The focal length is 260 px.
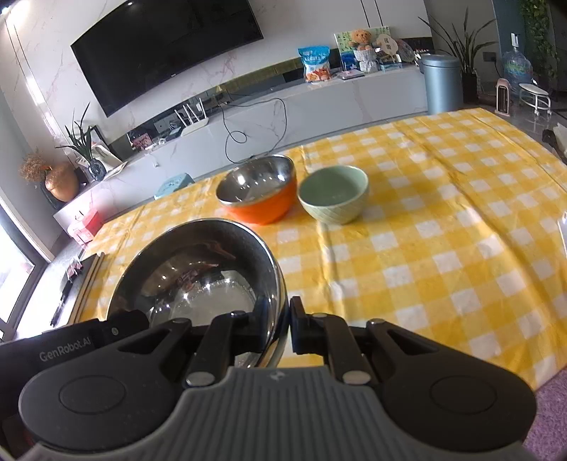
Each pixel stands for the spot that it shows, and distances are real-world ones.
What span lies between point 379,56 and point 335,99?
456mm

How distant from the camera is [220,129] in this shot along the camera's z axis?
4.855 ft

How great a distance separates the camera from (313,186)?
37.5 cm

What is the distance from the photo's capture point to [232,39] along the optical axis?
4.066ft

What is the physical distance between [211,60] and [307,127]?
77.8 centimetres

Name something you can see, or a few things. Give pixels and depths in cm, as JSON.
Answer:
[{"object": "steel bowl", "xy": [198, 277], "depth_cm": 18.0}]

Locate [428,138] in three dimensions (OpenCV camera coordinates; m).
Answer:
(0.304, -0.203, 0.450)

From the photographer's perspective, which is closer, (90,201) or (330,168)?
(330,168)

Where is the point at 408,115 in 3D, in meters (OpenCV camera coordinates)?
(0.835, -0.794, 1.427)

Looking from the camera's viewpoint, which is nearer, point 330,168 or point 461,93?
point 330,168

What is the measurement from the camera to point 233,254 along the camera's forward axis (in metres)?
0.17

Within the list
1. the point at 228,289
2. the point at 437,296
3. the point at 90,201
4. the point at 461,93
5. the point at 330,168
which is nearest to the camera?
the point at 228,289

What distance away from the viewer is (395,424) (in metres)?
0.04

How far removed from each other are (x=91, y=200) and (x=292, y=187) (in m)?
2.05

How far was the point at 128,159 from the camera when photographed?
69.03 inches

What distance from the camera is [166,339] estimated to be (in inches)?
2.89

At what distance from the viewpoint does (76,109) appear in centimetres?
141.2

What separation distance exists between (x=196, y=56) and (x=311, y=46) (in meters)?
0.72
